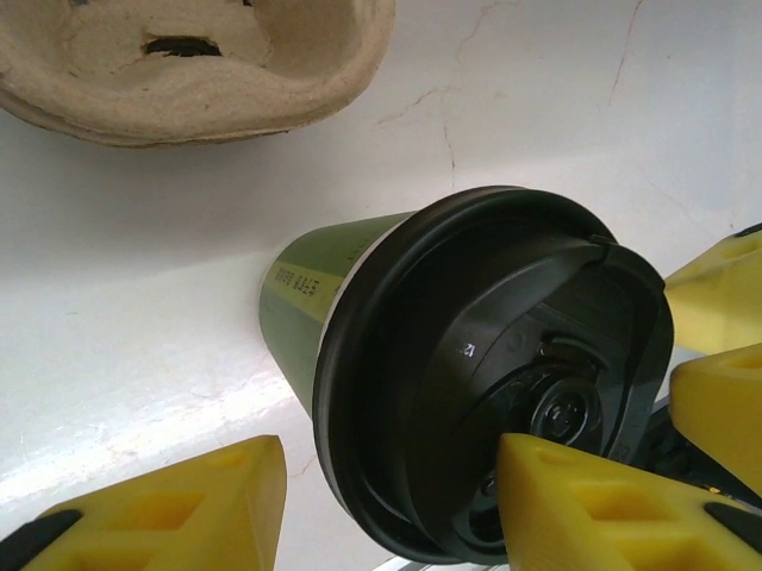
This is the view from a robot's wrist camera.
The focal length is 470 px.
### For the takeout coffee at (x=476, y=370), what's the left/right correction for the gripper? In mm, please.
It's 16 mm right.

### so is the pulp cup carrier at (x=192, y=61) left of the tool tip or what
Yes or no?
yes

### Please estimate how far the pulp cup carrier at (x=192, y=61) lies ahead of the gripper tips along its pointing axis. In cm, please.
Something like 5.6 cm.

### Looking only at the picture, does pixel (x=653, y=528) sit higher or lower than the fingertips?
Pixel (x=653, y=528) is lower in the picture.

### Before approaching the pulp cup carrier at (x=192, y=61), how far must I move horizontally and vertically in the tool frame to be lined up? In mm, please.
It's 48 mm left and 72 mm up.

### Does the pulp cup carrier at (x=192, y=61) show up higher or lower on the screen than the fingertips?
In the camera image, the pulp cup carrier at (x=192, y=61) appears higher than the fingertips.

